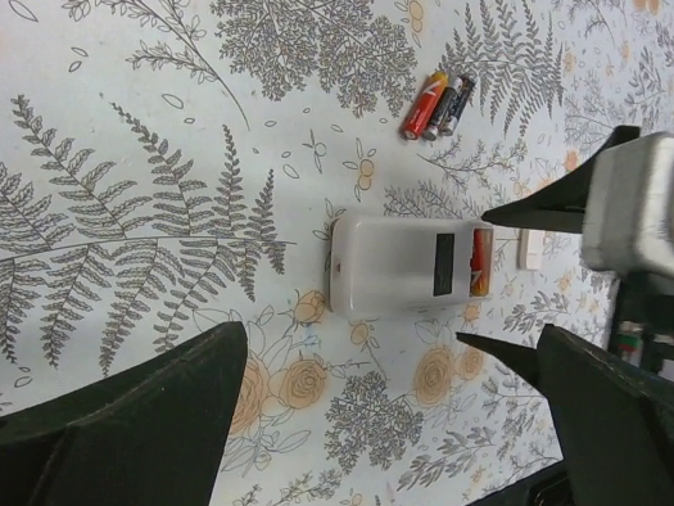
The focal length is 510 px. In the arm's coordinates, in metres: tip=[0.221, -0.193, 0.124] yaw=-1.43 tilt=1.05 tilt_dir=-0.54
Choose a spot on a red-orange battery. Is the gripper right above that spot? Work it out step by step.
Red-orange battery: pixel (428, 99)
Going straight down, the gripper lands at: (215, 295)
Offset right in the picture ≈ 0.123 m
Offset up in the picture ≈ 0.100 m
Picture right, in the arm's axes = (cos(yaw), sin(yaw)) = (cos(-1.43), sin(-1.43)) = (0.140, -0.990)
Picture up, in the arm's axes = (-sin(yaw), cos(yaw)) = (0.990, 0.140)
Move = offset right * picture right + offset up * picture up = 0.123 * (0.140, -0.990) + 0.100 * (0.990, 0.140) = (0.116, -0.108) m
New position = tip + move = (0.221, -0.193) + (0.116, -0.108) = (0.337, -0.301) m
Length of the move = sqrt(0.116^2 + (-0.108)^2) = 0.158 m
Lined up (within 0.02 m)? 0.158 >= 0.02, so no
